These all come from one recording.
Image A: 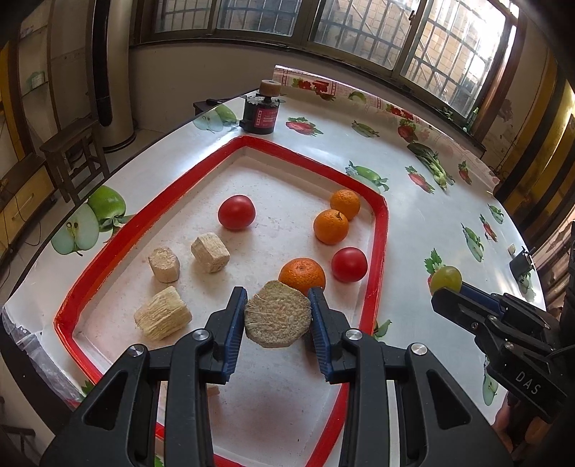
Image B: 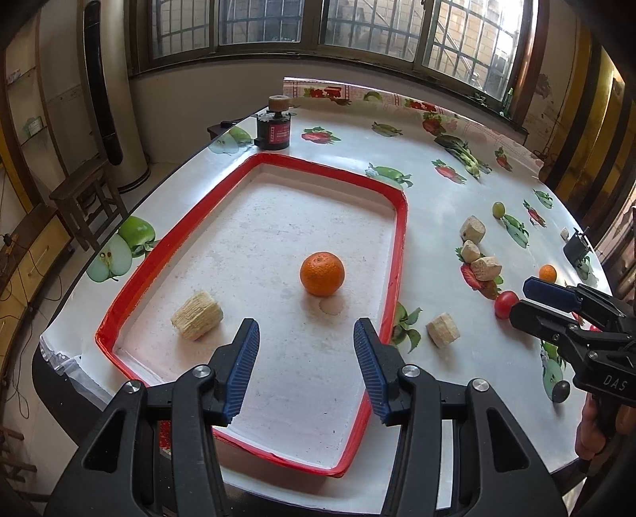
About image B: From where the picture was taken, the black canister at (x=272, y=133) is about 36 cm away.
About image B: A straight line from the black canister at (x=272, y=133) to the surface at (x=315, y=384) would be 36 cm long.
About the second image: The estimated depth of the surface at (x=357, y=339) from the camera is 11 cm.
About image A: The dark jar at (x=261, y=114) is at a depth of 32 cm.
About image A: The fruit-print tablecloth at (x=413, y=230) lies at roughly 27 cm from the camera.
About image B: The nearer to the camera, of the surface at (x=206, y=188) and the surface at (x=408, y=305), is the surface at (x=408, y=305).
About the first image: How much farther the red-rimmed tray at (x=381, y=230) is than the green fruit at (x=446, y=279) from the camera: 11 cm.
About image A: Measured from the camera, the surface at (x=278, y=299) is 10 cm away.
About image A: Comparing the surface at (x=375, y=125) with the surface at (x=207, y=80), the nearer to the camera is the surface at (x=375, y=125).
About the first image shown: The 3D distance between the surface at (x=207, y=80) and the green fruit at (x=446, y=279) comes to 168 cm.
